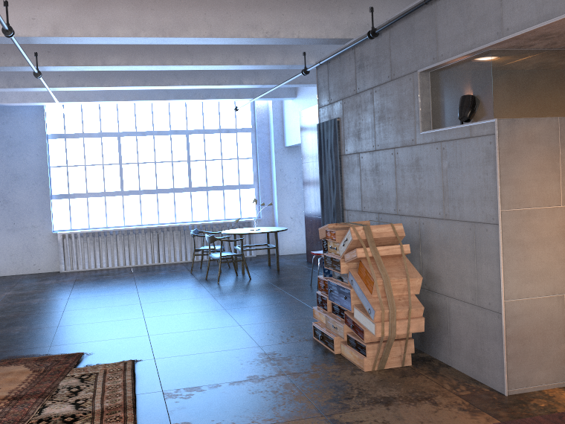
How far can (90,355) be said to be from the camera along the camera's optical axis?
7.05m

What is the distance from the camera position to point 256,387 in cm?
566

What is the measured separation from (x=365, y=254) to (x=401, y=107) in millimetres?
1670

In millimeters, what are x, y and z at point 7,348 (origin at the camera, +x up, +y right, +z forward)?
(-1556, -3132, 7550)

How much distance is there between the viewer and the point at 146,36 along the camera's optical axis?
7533 millimetres

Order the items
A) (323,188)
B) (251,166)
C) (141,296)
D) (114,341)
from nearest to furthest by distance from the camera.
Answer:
(114,341) → (323,188) → (141,296) → (251,166)

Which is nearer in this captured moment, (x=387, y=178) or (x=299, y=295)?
(x=387, y=178)

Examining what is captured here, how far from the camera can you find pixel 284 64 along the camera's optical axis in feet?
32.2

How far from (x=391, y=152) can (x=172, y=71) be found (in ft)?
18.7

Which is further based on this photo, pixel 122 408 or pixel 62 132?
pixel 62 132

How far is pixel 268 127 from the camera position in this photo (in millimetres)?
15478

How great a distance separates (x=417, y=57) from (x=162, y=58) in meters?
4.42

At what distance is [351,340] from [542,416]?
4.19m

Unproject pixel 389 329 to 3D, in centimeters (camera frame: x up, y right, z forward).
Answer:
(-102, 93, 572)

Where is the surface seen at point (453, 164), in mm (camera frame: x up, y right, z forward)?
(414, 1478, 5663)

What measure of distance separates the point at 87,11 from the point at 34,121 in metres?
7.52

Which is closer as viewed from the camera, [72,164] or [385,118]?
[385,118]

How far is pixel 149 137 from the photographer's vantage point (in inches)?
587

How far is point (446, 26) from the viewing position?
5.63 metres

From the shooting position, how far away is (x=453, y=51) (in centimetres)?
555

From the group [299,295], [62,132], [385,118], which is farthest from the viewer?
[62,132]

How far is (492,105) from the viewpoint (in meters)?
5.23

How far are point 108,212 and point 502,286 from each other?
36.7ft
